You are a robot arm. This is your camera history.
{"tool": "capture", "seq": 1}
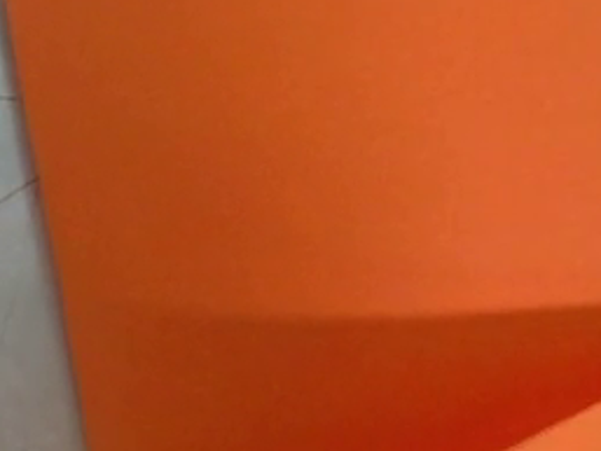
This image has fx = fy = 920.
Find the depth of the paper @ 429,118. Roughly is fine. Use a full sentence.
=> The camera sees the paper @ 429,118 at a depth of 107 mm.
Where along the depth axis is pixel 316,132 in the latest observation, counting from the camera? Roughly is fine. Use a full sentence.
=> Pixel 316,132 in the latest observation is at a depth of 104 mm.
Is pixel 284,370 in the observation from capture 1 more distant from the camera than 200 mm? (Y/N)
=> N
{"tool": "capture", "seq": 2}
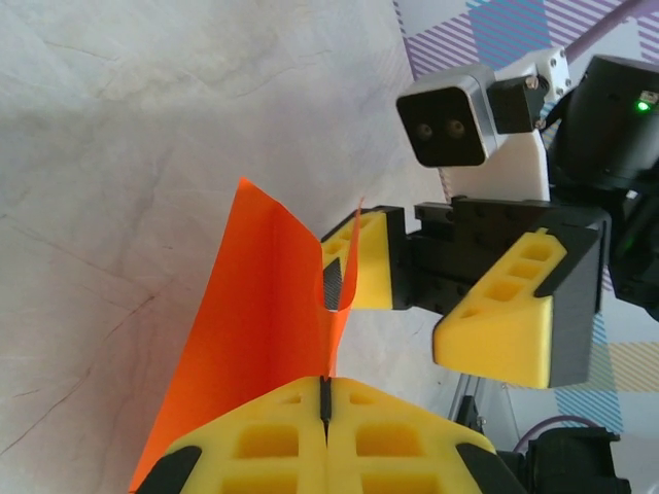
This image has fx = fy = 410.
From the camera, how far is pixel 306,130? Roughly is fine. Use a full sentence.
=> Seen from the camera, pixel 306,130 lies at a depth of 288 mm.
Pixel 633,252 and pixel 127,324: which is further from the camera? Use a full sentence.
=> Of pixel 633,252 and pixel 127,324, the one sitting further away is pixel 633,252.
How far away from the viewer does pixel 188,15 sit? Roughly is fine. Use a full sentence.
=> Pixel 188,15 is at a depth of 209 mm.
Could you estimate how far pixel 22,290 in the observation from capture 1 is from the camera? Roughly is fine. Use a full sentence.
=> The image puts pixel 22,290 in the observation from capture 1 at a depth of 99 mm.
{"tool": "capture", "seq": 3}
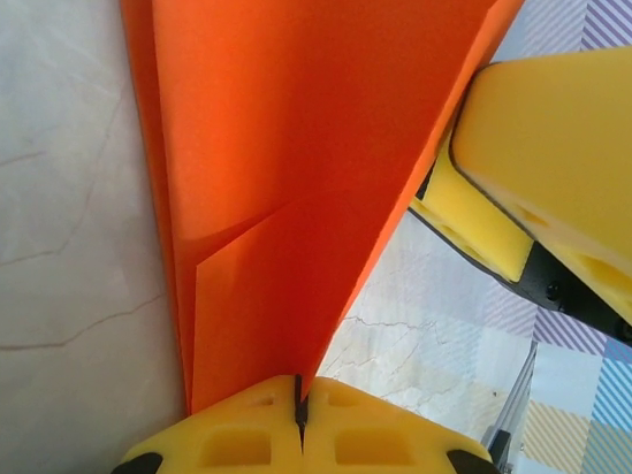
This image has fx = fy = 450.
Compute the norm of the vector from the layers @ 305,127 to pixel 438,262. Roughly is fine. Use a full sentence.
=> The direct distance between the layers @ 305,127 and pixel 438,262 works out to 135 mm.
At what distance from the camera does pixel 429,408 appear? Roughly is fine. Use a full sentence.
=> Seen from the camera, pixel 429,408 lies at a depth of 210 mm.
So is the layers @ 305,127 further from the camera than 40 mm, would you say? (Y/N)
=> Y
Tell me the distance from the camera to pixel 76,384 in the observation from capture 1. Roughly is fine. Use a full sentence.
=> The range from the camera to pixel 76,384 in the observation from capture 1 is 104 mm.
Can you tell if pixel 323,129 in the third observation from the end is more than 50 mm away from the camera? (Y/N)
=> Y
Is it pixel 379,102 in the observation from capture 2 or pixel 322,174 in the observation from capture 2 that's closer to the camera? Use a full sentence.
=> Comparing pixel 379,102 in the observation from capture 2 and pixel 322,174 in the observation from capture 2, the smaller distance from the camera belongs to pixel 322,174 in the observation from capture 2.
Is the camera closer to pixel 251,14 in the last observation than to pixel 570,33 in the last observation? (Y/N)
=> Y
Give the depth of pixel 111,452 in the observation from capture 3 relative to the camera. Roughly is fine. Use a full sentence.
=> The distance from the camera to pixel 111,452 in the observation from capture 3 comes out to 65 mm.
